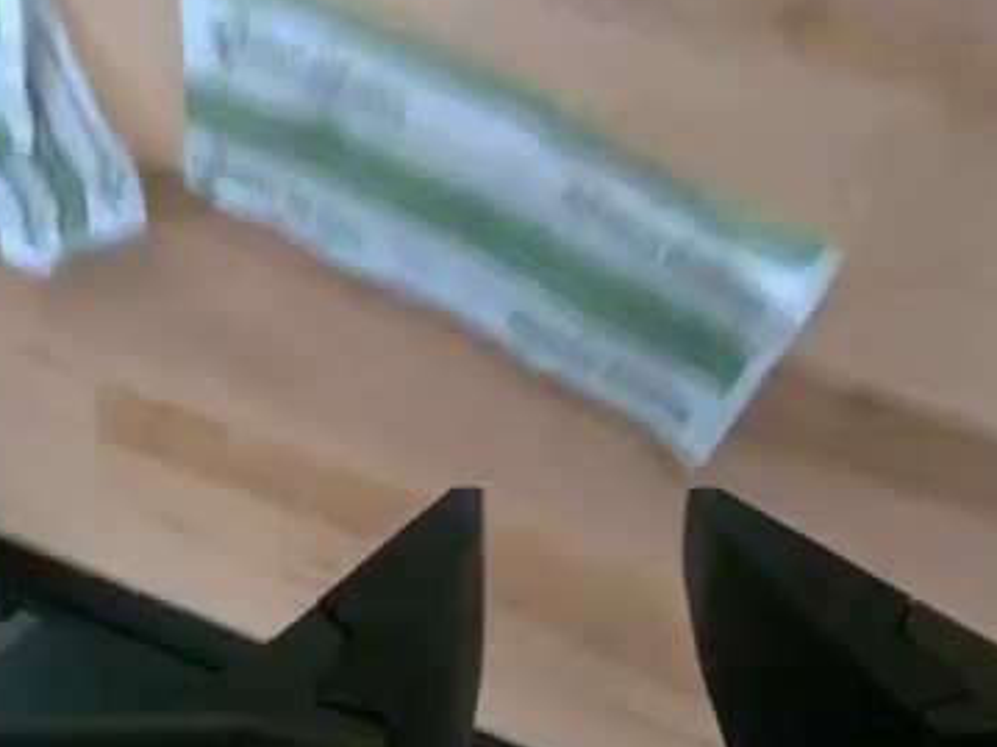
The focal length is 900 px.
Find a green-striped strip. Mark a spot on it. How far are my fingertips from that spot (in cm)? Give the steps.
Where the fingertips would meet: at (597, 521), depth ≈ 10.9 cm
Green-striped strip: at (392, 184), depth ≈ 12.3 cm
Ahead = object depth - fingertip depth = 12.3 - 10.9 = 1.4 cm
Right of the fingertips ≈ -2.6 cm
Down from the fingertips ≈ -4.3 cm
Distance = √(ahead² + right² + down²) = √(1.4² + (-2.6)² + (-4.3)²) = 5.2 cm
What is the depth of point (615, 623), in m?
0.151
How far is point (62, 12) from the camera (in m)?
0.126
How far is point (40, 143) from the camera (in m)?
0.137
